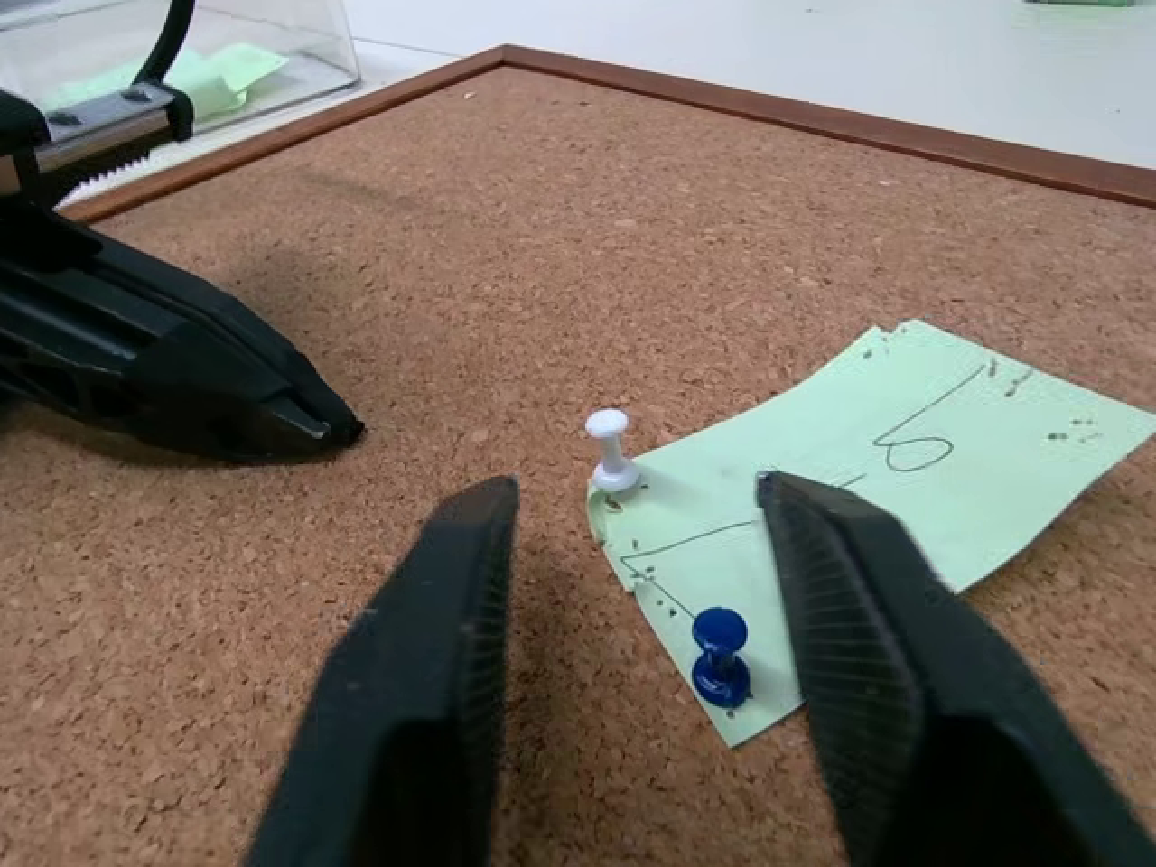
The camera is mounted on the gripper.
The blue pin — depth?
8.8 centimeters
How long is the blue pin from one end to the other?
1.4 centimeters
